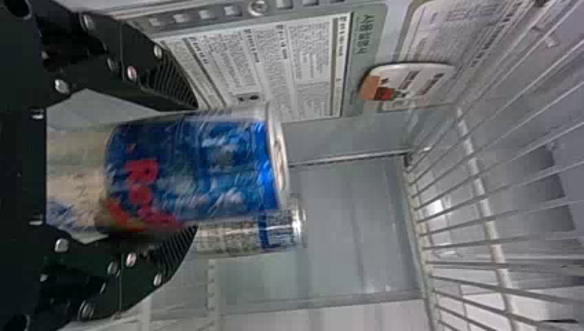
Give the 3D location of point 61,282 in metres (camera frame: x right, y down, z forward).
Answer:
(-0.079, 0.039, 0.099)

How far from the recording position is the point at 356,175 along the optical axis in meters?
0.441

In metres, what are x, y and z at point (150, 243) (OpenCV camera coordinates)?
(-0.065, 0.035, 0.132)

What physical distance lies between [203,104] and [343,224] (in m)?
0.263

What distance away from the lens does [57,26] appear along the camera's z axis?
9.8cm

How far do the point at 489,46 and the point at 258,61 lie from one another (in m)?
0.164

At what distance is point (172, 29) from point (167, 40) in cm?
1.1

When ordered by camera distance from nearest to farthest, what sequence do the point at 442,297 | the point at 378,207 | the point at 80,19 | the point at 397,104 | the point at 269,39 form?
the point at 80,19
the point at 269,39
the point at 397,104
the point at 442,297
the point at 378,207

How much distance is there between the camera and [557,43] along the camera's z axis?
0.533ft

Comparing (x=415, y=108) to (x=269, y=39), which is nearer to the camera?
(x=269, y=39)

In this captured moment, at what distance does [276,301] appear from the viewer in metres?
0.405

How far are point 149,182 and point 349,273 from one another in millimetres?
346

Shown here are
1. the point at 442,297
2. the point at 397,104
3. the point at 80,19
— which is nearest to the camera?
the point at 80,19

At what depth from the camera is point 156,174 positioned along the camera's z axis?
0.387 feet

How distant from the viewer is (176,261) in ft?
0.492

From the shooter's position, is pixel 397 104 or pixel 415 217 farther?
pixel 415 217

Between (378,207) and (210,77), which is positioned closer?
(210,77)

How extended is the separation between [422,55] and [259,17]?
0.122 meters

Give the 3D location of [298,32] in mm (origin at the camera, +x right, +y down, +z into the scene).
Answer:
(1, -81, 183)

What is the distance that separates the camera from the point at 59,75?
0.099 meters

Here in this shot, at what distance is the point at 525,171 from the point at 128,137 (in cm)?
48.1

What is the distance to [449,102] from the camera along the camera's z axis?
272 mm

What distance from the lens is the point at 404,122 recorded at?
31.9 centimetres
